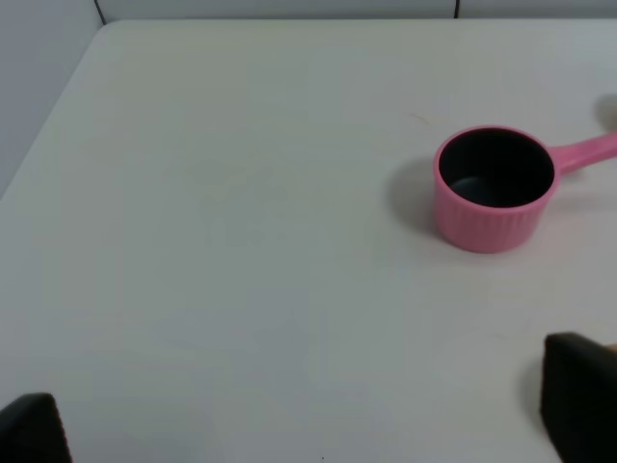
<question>What's the depth to point (302, 148)?
1) 1093 mm
2) 540 mm</question>
<answer>2)</answer>
<question>Depth of point (199, 212) from the viewer?
1) 495 mm
2) 1050 mm</question>
<answer>1)</answer>
<question>Point (92, 40): more than 1000 mm from the lens or not?
1) Yes
2) No</question>
<answer>2)</answer>
<question>I need to know: is point (141, 125) over 350 mm from the camera?
1) No
2) Yes</question>
<answer>2)</answer>
<question>Estimate the real-world distance between point (487, 115) and point (443, 26).
1) 34 mm
2) 156 mm
3) 73 mm
4) 333 mm</question>
<answer>2)</answer>
<question>What's the camera's distance to point (417, 236)?
1) 464 mm
2) 671 mm</question>
<answer>1)</answer>
<question>From the viewpoint of this shot, is point (443, 26) under 400 mm away?
1) Yes
2) No</question>
<answer>2)</answer>
